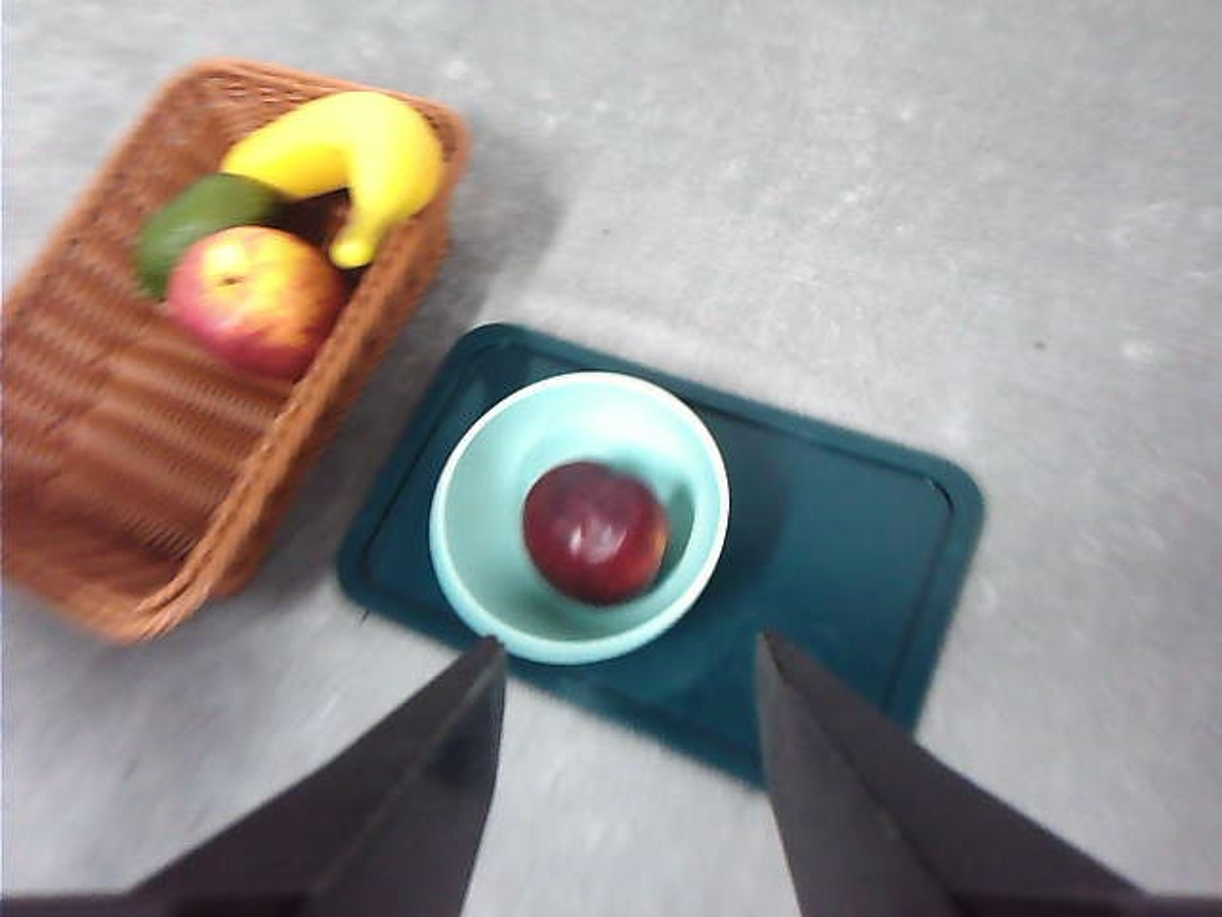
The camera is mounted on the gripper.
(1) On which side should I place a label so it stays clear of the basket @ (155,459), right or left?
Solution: Right
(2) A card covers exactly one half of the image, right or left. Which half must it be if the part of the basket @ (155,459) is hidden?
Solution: Left
